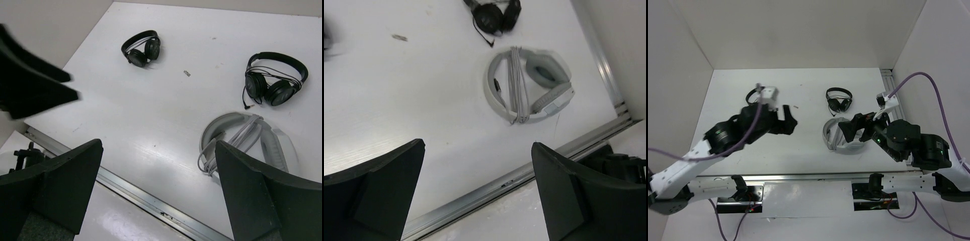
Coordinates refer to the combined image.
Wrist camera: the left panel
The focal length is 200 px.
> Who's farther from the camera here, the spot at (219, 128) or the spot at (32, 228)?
The spot at (219, 128)
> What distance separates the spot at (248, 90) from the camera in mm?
547 mm
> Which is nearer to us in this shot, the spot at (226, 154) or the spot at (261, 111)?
The spot at (226, 154)
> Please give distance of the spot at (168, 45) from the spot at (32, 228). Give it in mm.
732 mm
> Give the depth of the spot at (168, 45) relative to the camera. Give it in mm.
732 mm
